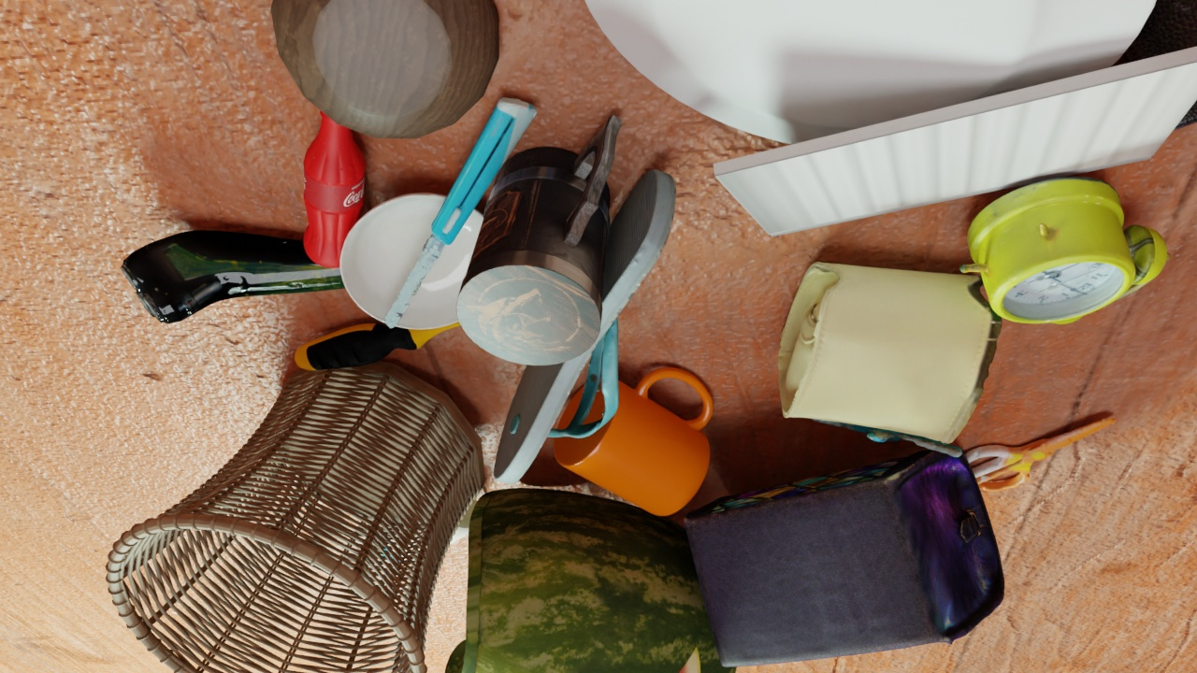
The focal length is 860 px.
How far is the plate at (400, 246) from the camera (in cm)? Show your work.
Opposite edges: (340, 259), (470, 259)
Physical span across the view ≈ 8.5 cm
Apparent span = 470 - 340 = 130 px
Distance from the camera = focal length · physical span / apparent span = 860 · 8.5 / 130 = 56.2 cm
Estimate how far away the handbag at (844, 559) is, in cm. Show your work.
Opposite edges: (702, 597), (993, 530)
Physical span across the view ≈ 23.8 cm
Apparent span = √((993 - 702)² + (597 - 530)²) = 299 px
Distance from the camera = focal length · physical span / apparent span = 860 · 23.8 / 299 = 68.5 cm
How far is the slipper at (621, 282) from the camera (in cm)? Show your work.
Opposite edges: (671, 176), (496, 477)
Physical span across the view ≈ 23.5 cm
Apparent span = √((671 - 496)² + (477 - 176)²) = 348 px
Distance from the camera = focal length · physical span / apparent span = 860 · 23.5 / 348 = 58.1 cm
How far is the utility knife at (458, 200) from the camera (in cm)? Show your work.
Opposite edges: (522, 101), (383, 320)
Physical span across the view ≈ 16.0 cm
Apparent span = √((522 - 383)² + (320 - 101)²) = 259 px
Distance from the camera = focal length · physical span / apparent span = 860 · 16.0 / 259 = 53.1 cm
